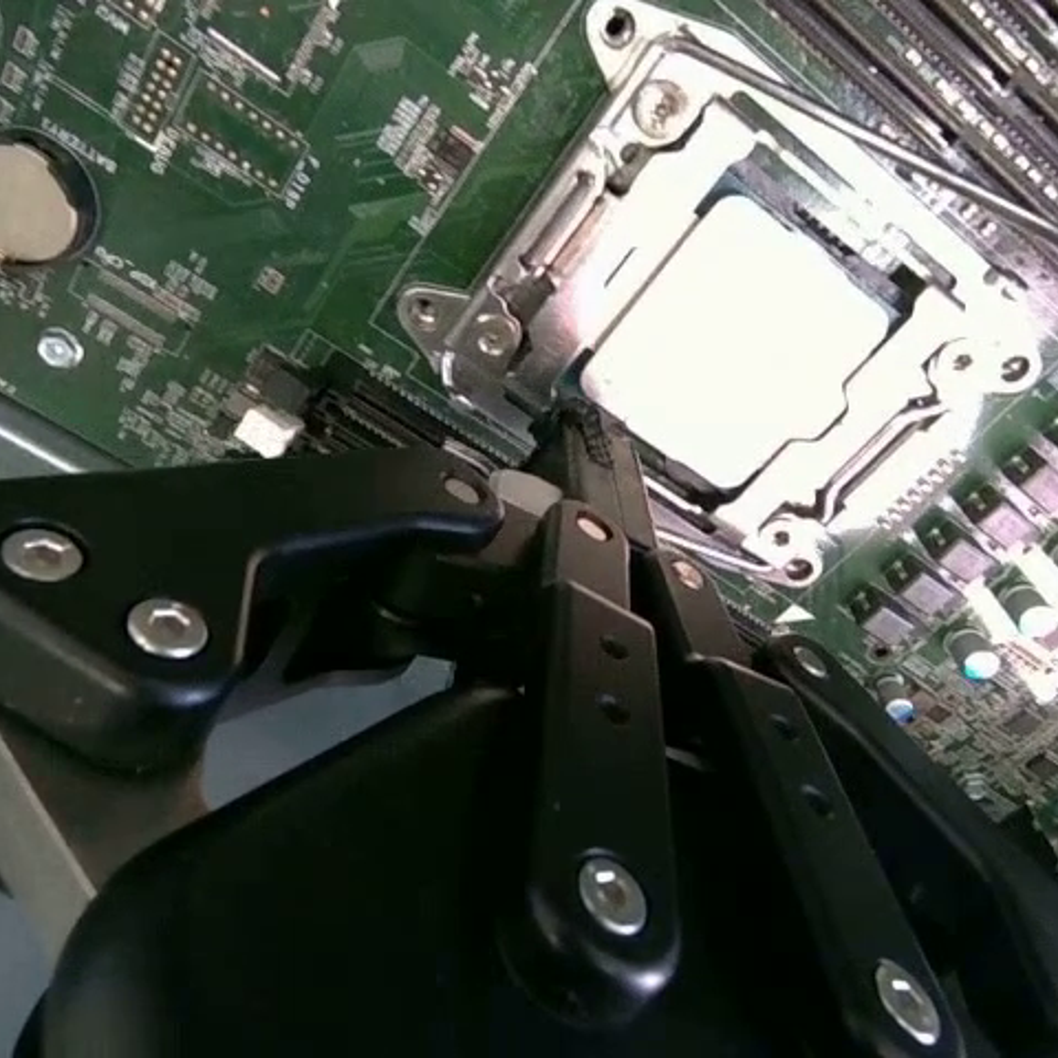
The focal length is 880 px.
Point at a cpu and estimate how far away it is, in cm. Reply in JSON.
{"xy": [735, 331], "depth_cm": 15.1}
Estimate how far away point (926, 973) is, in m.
0.070
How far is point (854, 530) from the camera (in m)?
0.181
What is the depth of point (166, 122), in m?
0.144
